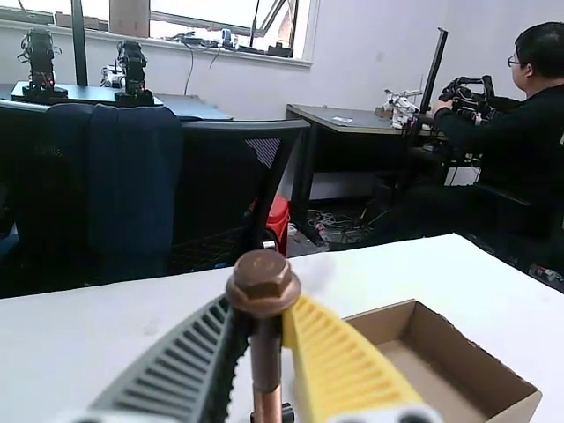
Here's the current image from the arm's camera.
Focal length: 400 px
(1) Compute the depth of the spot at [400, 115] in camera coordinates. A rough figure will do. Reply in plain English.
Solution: Measured from the camera, the spot at [400, 115] is 2.39m away.
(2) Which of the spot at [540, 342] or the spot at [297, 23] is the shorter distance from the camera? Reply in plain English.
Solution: Of the spot at [540, 342] and the spot at [297, 23], the shallower in depth is the spot at [540, 342].
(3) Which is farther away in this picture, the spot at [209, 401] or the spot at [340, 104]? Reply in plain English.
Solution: As for the spot at [209, 401] and the spot at [340, 104], the farther away is the spot at [340, 104].
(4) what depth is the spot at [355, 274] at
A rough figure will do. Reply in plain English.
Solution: The spot at [355, 274] lies at roughly 0.65m from the camera.
